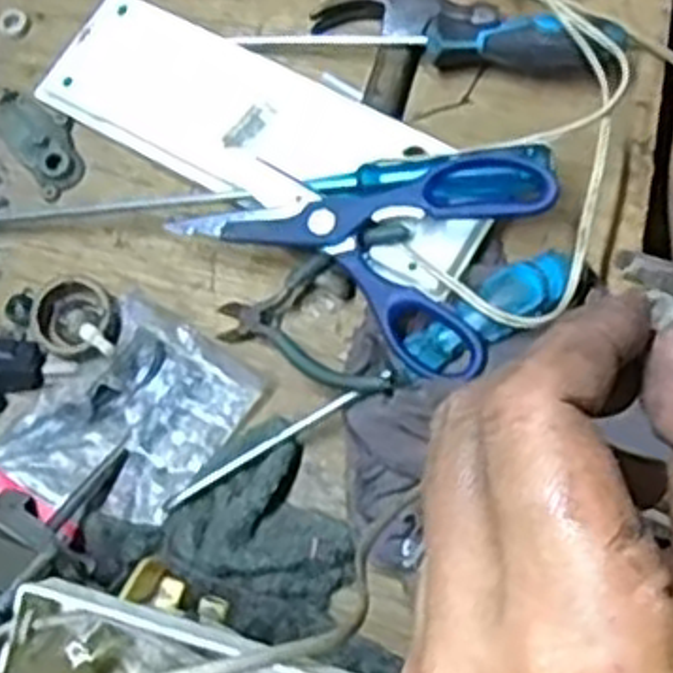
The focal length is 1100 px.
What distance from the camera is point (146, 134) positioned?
2.119 feet

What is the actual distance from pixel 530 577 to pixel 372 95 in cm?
51.9

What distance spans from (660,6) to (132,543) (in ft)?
1.502

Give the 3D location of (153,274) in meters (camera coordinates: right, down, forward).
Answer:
(-0.106, -0.036, 0.635)

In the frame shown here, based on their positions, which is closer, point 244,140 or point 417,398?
point 417,398

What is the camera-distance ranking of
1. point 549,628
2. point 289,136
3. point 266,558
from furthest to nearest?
point 289,136
point 266,558
point 549,628

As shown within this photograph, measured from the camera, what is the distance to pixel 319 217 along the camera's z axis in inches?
23.20

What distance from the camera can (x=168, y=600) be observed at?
1.604 ft

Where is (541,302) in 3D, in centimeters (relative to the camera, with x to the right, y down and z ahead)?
(10.6, -1.8, 57.3)

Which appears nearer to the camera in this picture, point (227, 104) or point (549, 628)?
point (549, 628)

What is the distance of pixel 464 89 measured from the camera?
2.205ft

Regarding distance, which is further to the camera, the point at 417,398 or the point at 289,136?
the point at 289,136

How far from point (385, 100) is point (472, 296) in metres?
0.157

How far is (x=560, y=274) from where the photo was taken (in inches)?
22.72

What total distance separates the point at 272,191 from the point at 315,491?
6.50 inches

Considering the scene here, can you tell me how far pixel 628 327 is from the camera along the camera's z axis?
0.658 ft

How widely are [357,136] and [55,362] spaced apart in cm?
21.6

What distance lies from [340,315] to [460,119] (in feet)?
0.484

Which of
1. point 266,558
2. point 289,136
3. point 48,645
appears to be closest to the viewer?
point 48,645

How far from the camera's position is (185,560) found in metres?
0.562

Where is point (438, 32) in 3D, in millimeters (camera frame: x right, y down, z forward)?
(60, -179, 645)

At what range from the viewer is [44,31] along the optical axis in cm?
68.6

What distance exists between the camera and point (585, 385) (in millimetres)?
187
